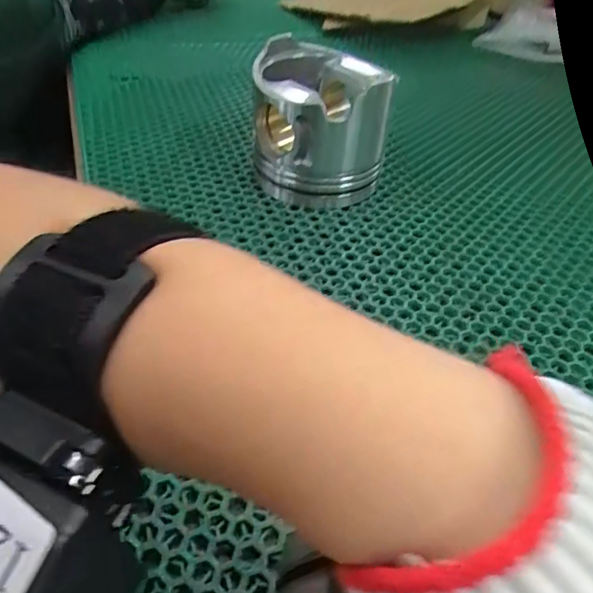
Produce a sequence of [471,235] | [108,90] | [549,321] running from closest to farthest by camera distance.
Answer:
[549,321], [471,235], [108,90]

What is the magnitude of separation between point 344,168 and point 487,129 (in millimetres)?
463

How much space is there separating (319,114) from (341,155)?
0.043 metres

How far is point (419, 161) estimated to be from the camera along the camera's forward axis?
2.636ft

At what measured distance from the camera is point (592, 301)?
35.4cm

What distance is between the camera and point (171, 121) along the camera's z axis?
28.02 inches

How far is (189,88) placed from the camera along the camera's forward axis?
0.621 meters

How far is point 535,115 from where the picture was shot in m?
0.732

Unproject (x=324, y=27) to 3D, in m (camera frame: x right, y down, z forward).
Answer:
(0.041, -0.387, 0.725)

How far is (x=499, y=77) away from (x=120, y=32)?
1.706ft

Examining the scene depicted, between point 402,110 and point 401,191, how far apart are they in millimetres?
365

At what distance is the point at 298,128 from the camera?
0.373 meters

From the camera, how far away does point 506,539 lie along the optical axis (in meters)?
0.068

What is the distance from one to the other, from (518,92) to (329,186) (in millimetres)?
474

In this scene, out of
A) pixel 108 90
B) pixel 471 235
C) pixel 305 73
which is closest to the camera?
pixel 471 235

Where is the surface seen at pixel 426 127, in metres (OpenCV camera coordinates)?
(0.198, -0.257, 0.764)

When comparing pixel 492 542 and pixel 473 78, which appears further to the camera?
pixel 473 78

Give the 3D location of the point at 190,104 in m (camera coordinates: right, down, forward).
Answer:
(-0.140, -0.254, 0.663)

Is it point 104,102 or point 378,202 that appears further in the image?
point 104,102

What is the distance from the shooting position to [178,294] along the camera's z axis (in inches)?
4.51

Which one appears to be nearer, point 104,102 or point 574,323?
point 574,323

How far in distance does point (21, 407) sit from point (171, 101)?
0.604 meters

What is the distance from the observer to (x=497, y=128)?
2.480ft
